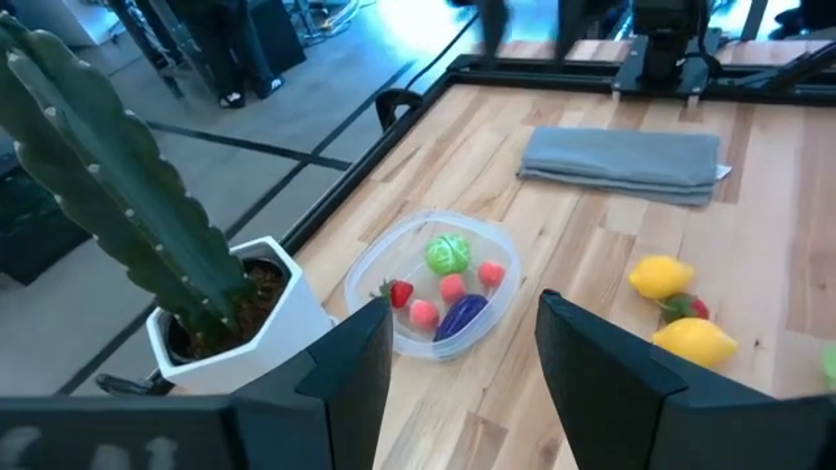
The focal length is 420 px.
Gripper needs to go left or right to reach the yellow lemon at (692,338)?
right

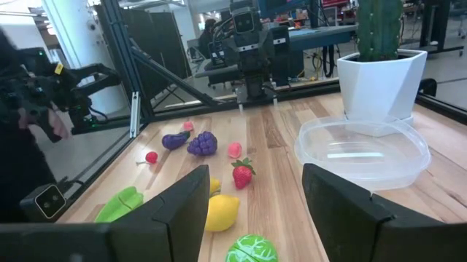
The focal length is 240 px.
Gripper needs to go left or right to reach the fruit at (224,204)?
left

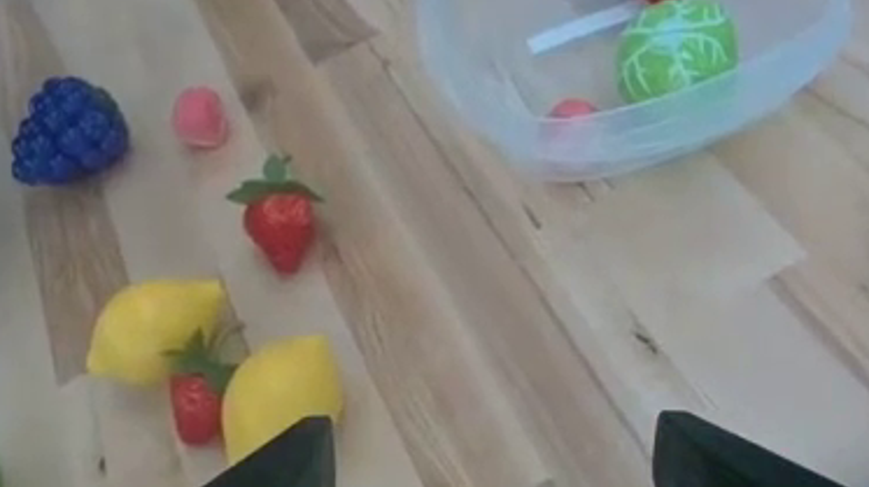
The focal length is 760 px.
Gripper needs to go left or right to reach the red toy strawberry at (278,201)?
left

